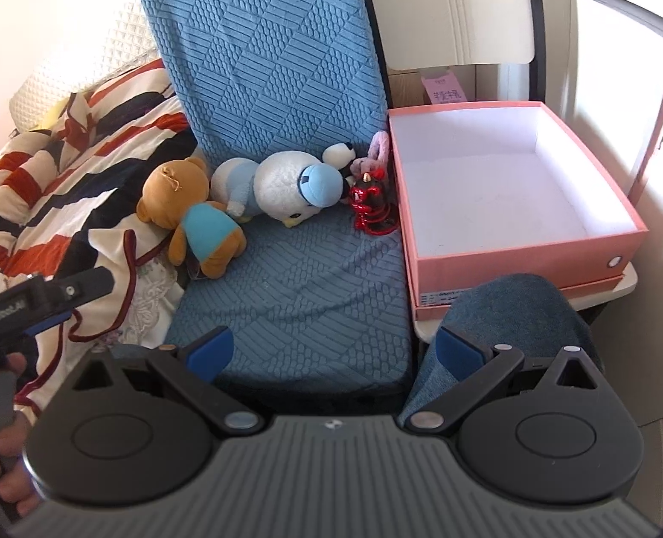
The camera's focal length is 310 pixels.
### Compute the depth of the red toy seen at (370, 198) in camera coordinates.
437 mm

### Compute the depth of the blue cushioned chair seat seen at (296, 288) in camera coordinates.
440 mm

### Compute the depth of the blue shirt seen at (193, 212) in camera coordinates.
441 mm

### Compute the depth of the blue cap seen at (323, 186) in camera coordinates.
437 mm

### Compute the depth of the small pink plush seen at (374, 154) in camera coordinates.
479 mm

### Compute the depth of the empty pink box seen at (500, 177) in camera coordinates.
471 mm

